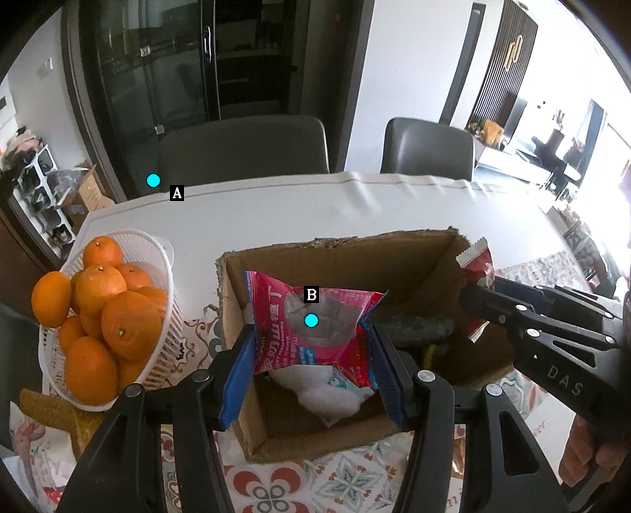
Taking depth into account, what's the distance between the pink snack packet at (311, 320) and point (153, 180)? 167.7 cm
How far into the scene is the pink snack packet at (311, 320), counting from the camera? 11.0 cm
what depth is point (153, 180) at 127.6 cm
